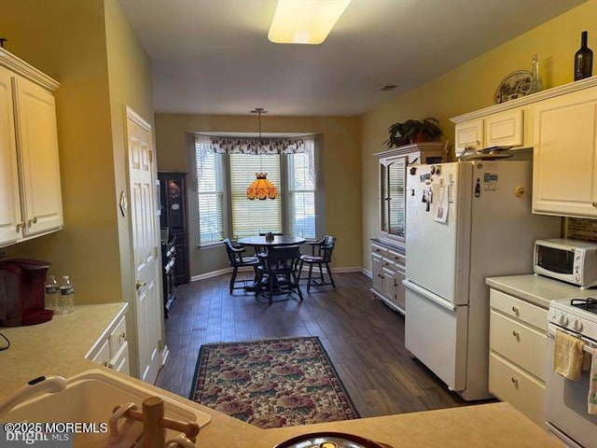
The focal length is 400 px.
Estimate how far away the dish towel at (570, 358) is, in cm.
203.7
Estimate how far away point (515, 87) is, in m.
3.305
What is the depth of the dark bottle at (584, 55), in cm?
246.5
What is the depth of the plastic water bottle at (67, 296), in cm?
217.6
